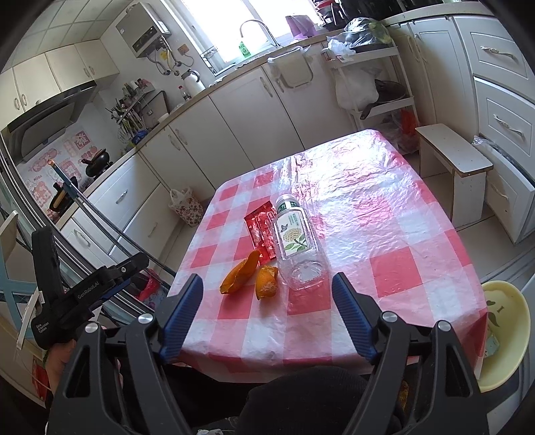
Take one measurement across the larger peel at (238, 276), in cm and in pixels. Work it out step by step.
Actual span ≈ 8.0 cm
Endpoints: (220, 293), (259, 258)
Apparent span = √((259 − 220)² + (293 − 258)²) = 52 px
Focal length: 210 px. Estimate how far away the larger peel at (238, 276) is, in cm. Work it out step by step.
Depth = focal length × actual span / apparent span = 210 × 8.0 / 52 = 32.3 cm
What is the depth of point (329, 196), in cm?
36.3
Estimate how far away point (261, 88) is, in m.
1.017
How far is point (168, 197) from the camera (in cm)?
156.2
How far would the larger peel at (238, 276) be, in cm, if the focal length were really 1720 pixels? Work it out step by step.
Depth = focal length × actual span / apparent span = 1720 × 8.0 / 52 = 264.6 cm
